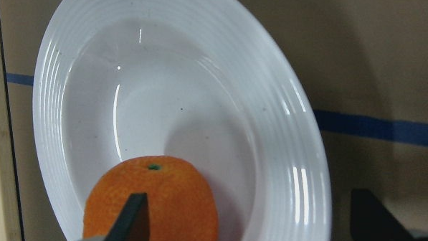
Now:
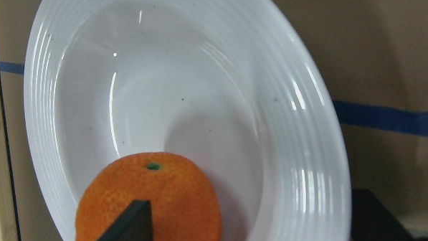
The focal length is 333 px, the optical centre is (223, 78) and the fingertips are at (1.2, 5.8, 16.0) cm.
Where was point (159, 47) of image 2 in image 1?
[159, 61]
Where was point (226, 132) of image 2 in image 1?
[222, 139]
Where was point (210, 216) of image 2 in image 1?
[205, 212]
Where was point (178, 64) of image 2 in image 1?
[177, 76]
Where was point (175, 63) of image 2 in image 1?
[174, 75]
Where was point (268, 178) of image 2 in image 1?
[260, 180]
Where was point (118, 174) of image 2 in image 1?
[121, 173]
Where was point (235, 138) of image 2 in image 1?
[230, 144]
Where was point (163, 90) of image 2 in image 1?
[163, 100]
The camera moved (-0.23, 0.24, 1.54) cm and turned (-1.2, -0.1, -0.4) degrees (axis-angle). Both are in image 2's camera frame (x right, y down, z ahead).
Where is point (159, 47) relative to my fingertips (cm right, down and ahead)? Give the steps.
Match in image 1: (159, 61)
Lens distortion: small
With the camera's turn undone = (159, 61) rotated by (1.2, 0.1, 0.4) degrees = (160, 54)
Parallax in y = 54 − 47 = 7 px, too small to triangulate
Depth by eye ≈ 18.4 cm
Right of the camera = (x − centre x) × depth / focal length = (159 − 223) × 18.4 / 333 = -3.5 cm
Down from the camera = (y − centre y) × depth / focal length = (47 − 78) × 18.4 / 333 = -1.7 cm
From the fingertips = (right, down, depth) − fingertips = (-3.5, -1.7, 18.4) − (1.2, 5.8, 16.0) = (-4.7, -7.5, 2.4) cm
Is that point where the fingertips would close? no
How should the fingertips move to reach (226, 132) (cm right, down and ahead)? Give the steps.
Match in image 1: (222, 139)
Lens distortion: small
With the camera's turn undone = (222, 139) rotated by (1.2, 0.1, 0.4) degrees = (222, 132)
Parallax in x = 222 − 226 = -4 px, too small to triangulate
Depth by eye ≈ 17.5 cm
Right of the camera = (x − centre x) × depth / focal length = (226 − 223) × 17.5 / 333 = 0.2 cm
Down from the camera = (y − centre y) × depth / focal length = (132 − 78) × 17.5 / 333 = 2.8 cm
From the fingertips = (right, down, depth) − fingertips = (0.2, 2.8, 17.5) − (1.2, 5.8, 16.0) = (-1.0, -3.0, 1.5) cm
Is that point where the fingertips would close? no
